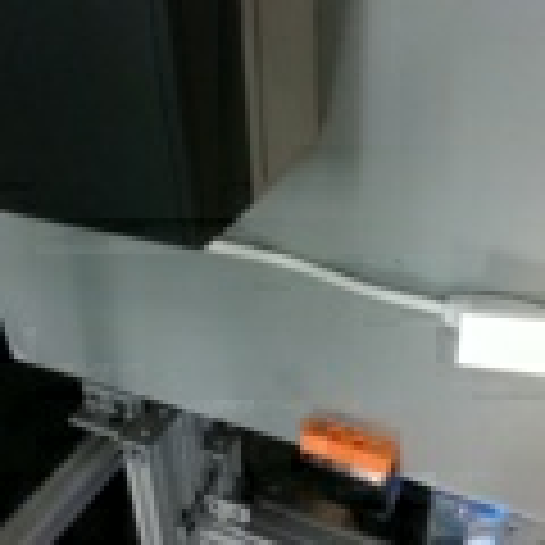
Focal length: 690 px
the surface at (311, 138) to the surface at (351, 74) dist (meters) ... 0.033
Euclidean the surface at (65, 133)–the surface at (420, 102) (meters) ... 0.153
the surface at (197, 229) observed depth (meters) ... 0.247
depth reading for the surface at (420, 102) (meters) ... 0.307
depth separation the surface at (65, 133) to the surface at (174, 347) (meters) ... 0.213
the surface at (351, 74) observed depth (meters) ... 0.314
